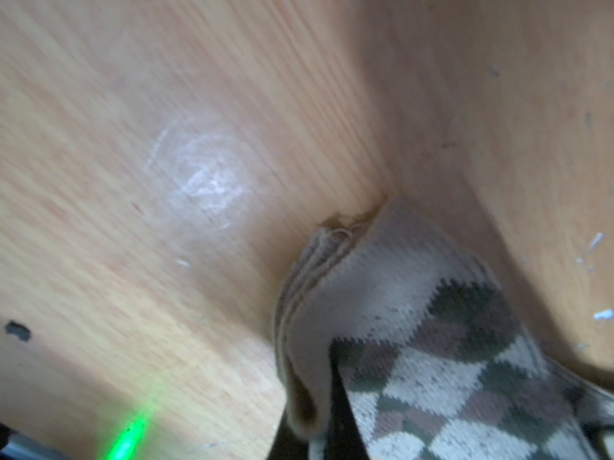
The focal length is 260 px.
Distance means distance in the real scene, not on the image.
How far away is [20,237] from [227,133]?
0.229 ft

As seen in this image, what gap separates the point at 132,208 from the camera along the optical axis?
2.91 inches

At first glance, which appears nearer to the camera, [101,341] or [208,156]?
[208,156]

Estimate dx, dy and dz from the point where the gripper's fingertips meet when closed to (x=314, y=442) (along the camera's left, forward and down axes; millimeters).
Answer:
(-1, -30, 0)

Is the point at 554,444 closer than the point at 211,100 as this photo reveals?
No

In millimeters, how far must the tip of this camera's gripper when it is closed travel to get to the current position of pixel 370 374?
23

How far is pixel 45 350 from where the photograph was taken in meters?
0.094

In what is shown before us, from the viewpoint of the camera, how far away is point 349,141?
0.068 m

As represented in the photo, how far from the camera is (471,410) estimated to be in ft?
0.348

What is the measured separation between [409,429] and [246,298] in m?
0.088

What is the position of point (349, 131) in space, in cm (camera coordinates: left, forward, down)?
(-1.1, 6.7, -2.4)

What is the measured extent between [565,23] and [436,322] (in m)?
0.083

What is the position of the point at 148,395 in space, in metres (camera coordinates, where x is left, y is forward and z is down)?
(0.064, 0.104, 0.063)

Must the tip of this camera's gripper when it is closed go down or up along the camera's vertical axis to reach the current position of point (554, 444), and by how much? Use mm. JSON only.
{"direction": "down", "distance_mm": 36}

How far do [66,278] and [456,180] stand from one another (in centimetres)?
12.3

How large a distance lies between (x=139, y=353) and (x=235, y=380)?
0.037 metres

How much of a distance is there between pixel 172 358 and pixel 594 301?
0.515 ft

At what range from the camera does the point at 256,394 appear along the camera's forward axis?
0.106m

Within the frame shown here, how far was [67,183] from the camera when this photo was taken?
7.1cm

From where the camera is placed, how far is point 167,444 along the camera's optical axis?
0.118 meters

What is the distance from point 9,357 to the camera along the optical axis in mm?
94

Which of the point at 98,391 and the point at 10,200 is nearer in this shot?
the point at 10,200

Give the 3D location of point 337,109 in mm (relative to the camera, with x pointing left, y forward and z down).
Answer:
(-8, 65, -29)

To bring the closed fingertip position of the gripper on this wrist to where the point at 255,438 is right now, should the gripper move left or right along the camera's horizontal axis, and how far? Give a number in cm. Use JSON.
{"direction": "left", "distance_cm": 2.4}

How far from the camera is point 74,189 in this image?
0.071m
